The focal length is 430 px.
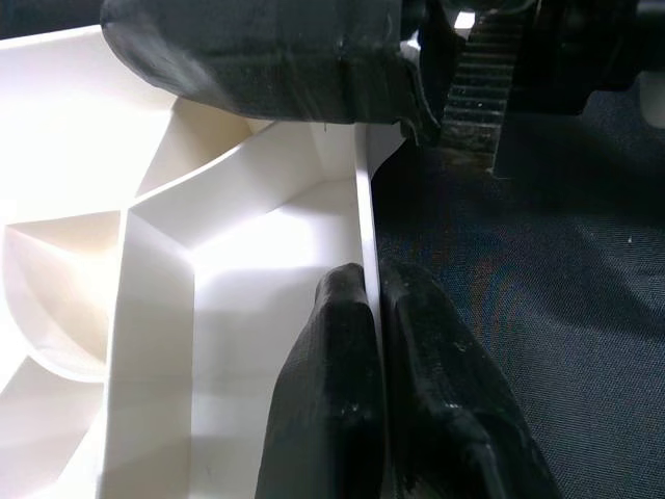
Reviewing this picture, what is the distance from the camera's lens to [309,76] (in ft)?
0.218

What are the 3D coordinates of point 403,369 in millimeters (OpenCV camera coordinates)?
(10, 19, 66)

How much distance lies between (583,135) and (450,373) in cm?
14.3

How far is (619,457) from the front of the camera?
12.7cm

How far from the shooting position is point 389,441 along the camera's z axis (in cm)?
6.7

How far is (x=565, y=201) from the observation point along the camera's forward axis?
0.155 metres

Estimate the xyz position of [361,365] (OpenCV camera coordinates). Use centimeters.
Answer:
(0.4, 1.7, 6.2)

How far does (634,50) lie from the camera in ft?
0.256

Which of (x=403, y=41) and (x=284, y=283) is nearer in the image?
(x=403, y=41)

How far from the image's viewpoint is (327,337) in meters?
0.066

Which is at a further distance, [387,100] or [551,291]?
[551,291]

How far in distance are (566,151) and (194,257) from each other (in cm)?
15.1

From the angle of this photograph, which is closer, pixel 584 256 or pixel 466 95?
pixel 466 95

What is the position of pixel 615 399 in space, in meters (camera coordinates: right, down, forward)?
(0.088, 0.047, 0.132)

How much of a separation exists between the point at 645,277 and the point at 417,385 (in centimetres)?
12.4

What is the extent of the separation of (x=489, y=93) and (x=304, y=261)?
98 millimetres

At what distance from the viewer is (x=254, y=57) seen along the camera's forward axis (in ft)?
0.217

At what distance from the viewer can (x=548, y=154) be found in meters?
0.162

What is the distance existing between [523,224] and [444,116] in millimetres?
96

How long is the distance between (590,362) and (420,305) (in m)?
0.099

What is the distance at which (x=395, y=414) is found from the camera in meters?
0.067
